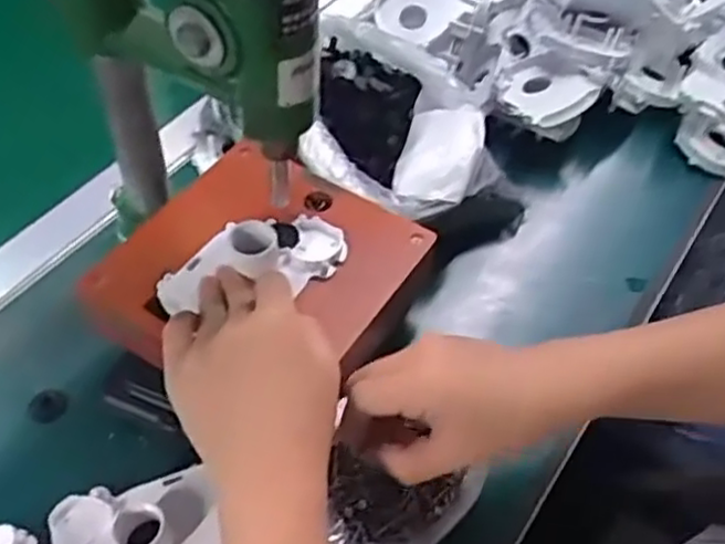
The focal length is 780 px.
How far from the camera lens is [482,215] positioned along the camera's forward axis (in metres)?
0.538

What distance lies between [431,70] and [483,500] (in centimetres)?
32.0

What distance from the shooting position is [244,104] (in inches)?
14.22

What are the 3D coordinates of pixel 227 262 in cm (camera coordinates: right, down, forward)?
(-7.6, -0.5, 43.4)

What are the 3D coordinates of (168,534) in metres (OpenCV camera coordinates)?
(-0.102, 0.138, 0.409)

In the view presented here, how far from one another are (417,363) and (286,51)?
15.8 centimetres

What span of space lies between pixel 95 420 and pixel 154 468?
4.4 centimetres

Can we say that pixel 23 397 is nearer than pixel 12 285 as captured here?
Yes

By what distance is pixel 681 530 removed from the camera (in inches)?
20.26

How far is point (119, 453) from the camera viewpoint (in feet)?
1.482

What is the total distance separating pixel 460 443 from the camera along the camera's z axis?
0.377 m

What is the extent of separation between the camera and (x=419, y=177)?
0.499 meters

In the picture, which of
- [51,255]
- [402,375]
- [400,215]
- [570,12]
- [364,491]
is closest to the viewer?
[402,375]

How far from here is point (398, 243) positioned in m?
0.466

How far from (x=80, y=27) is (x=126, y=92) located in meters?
0.040

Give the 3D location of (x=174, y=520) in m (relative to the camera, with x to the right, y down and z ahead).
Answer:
(-0.101, 0.133, 0.417)

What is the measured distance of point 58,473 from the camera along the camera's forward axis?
45.0cm

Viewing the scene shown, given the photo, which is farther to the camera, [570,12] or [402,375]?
[570,12]

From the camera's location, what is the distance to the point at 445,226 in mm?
516

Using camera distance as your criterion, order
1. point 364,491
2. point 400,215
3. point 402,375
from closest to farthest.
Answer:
point 402,375, point 364,491, point 400,215

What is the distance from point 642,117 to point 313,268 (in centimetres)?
33.0

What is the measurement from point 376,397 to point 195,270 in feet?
0.435

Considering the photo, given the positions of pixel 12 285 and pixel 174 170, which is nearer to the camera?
pixel 12 285
